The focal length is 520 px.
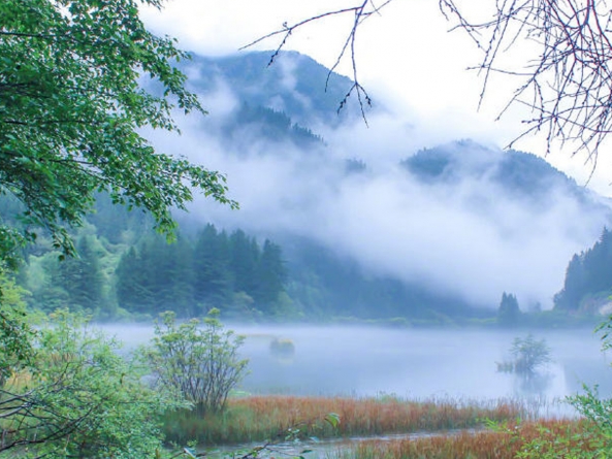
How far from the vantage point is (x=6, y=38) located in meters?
4.66

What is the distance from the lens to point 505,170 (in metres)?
73.6

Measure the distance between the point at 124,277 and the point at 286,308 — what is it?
53.1 ft

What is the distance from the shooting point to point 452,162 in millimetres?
78571

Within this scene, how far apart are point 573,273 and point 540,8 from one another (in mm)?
49114

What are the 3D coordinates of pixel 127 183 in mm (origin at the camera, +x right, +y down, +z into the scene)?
(-1838, -467, 5510)

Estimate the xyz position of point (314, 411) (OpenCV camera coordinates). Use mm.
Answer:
(227, 4878, 13690)

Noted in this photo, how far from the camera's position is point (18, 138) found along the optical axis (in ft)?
12.7

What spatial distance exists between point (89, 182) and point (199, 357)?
27.1 ft

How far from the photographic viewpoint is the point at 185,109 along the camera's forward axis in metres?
7.14

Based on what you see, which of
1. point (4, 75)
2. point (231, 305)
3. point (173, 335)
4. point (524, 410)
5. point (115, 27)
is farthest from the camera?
point (231, 305)

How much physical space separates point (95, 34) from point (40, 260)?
84.3 ft

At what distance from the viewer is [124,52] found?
5.63 meters

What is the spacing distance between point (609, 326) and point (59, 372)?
5.20m

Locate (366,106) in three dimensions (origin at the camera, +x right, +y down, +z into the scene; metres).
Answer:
(0.22, -0.44, 1.93)

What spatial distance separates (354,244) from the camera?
69.5 metres

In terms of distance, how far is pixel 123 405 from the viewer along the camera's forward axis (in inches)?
216

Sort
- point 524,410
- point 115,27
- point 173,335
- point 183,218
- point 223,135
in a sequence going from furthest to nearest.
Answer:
point 223,135 > point 183,218 > point 524,410 > point 173,335 > point 115,27

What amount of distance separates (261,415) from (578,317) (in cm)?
4312

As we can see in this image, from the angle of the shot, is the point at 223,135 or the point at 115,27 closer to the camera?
the point at 115,27

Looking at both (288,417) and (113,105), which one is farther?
(288,417)

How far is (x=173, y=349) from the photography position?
12337mm

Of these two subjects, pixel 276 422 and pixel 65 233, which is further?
pixel 276 422
